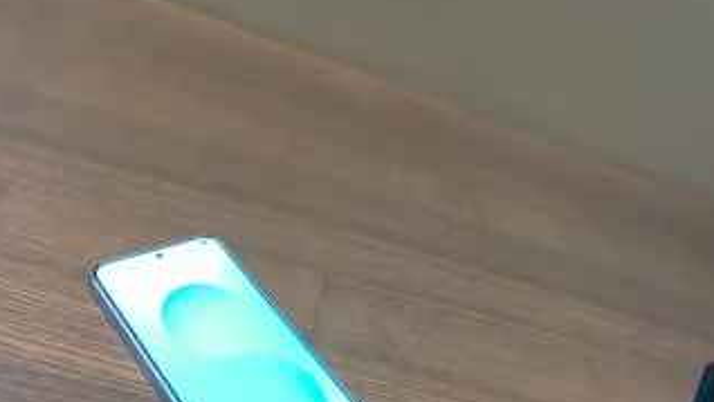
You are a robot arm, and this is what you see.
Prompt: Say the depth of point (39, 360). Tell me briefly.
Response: About 28.7 cm.

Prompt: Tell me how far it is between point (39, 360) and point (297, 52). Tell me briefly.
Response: 38.0 cm

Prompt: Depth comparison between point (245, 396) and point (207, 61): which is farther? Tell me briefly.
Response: point (207, 61)

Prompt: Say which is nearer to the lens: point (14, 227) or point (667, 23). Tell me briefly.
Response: Point (14, 227) is closer to the camera.

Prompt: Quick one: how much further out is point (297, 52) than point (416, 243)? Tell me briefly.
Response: Point (297, 52) sits 15.3 cm further back.

